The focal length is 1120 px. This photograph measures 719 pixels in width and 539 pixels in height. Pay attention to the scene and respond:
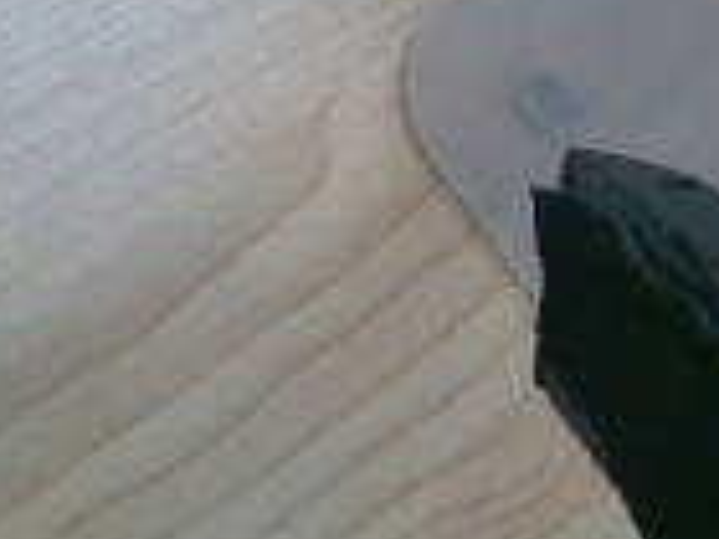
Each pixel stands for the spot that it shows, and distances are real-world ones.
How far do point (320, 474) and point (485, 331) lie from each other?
40 millimetres

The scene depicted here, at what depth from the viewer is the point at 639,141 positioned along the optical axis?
16.7 cm

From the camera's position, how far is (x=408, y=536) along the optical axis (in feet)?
0.62

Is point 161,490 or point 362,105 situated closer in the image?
point 161,490

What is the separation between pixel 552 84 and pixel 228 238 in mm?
58

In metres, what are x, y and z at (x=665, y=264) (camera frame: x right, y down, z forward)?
(0.024, 0.000, 0.094)

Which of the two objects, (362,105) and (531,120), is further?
(362,105)

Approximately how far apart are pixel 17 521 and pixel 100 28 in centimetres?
8.8

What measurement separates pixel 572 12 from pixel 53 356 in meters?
0.10

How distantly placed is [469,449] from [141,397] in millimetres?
57

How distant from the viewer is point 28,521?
169mm

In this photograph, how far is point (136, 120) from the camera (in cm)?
19.3

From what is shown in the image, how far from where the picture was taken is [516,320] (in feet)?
0.67

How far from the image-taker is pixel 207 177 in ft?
0.64

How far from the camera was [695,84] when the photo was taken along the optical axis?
0.15 meters

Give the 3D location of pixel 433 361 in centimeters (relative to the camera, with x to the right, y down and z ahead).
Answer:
(1.2, 1.6, 19.8)

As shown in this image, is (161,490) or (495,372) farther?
(495,372)

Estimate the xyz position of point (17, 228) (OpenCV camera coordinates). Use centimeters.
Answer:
(-5.8, -0.7, 18.1)

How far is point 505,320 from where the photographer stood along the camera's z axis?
205mm

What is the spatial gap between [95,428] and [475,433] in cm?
6.5

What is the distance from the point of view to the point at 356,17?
0.21 m
